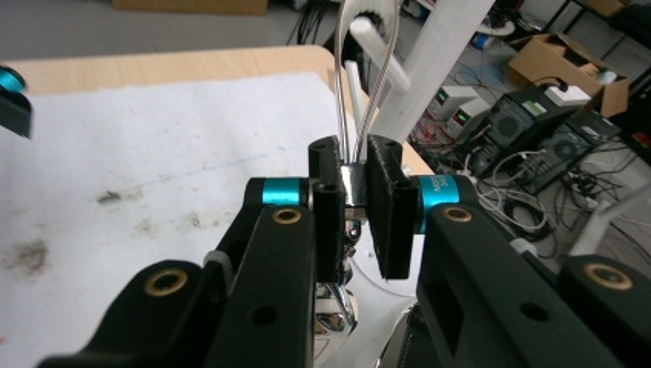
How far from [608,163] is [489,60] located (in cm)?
99.1

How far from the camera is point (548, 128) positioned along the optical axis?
52.68 inches

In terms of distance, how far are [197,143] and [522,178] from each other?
1506mm

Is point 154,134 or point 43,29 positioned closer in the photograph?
point 154,134

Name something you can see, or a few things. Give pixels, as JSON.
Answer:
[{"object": "metal whisk", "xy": [364, 100]}, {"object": "short white peg", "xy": [380, 48]}]

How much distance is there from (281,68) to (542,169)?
1.358 metres

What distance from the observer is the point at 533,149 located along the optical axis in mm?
1401

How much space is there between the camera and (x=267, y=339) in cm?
4.5

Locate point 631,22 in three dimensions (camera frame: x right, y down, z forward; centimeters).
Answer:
(195.9, -103.3, 212.8)

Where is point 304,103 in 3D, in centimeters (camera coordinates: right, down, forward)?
(-2.6, -10.3, 42.9)

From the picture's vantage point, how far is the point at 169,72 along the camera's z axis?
417 millimetres

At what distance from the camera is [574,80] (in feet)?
6.209

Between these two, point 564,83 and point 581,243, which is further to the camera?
point 564,83

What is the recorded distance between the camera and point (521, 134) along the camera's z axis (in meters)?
1.276

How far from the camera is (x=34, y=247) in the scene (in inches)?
9.45

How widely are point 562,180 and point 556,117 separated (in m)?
0.441

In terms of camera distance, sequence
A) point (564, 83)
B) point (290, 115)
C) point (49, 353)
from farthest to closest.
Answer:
point (564, 83)
point (290, 115)
point (49, 353)

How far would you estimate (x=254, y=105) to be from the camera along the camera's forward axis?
401 mm
